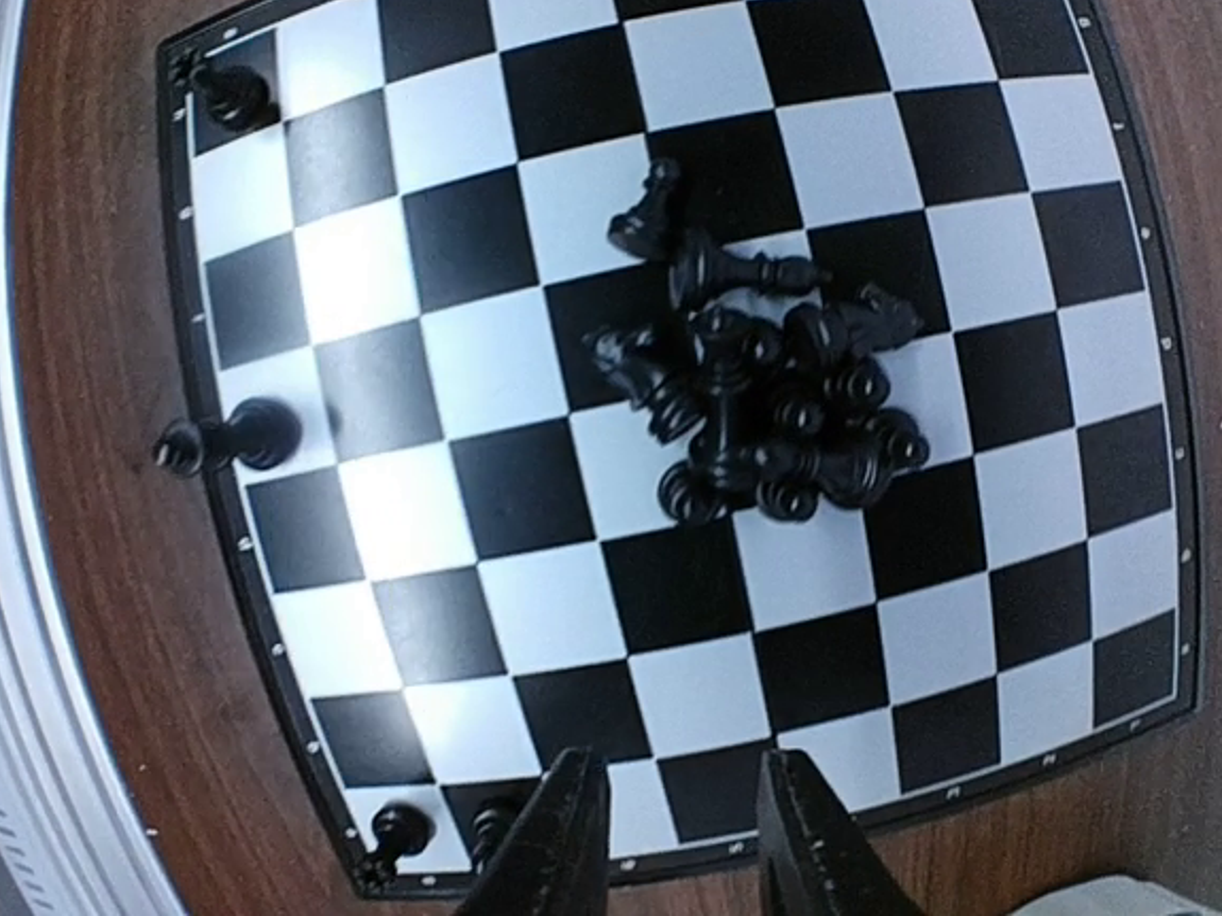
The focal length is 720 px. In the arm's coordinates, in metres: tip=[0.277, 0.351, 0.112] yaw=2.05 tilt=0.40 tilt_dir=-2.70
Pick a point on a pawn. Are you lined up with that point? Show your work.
Pawn: pixel (262, 432)
Where the gripper would land: (676, 615)
Error right in the image ≈ -0.103 m
Error up in the image ≈ 0.047 m
Image right, in the arm's axes = (cos(yaw), sin(yaw)) = (cos(2.05), sin(2.05)) = (-0.461, 0.887)
Image up, in the arm's axes = (-sin(yaw), cos(yaw)) = (-0.887, -0.461)
Move = error right * image right + error up * image up = -0.103 * (-0.461, 0.887) + 0.047 * (-0.887, -0.461) = (0.006, -0.113) m
Goal = tip + move = (0.277, 0.351) + (0.006, -0.113) = (0.283, 0.238) m
Distance to move = sqrt(0.006^2 + (-0.113)^2) = 0.113 m
Lined up (within 0.02 m)? 0.113 >= 0.02, so no
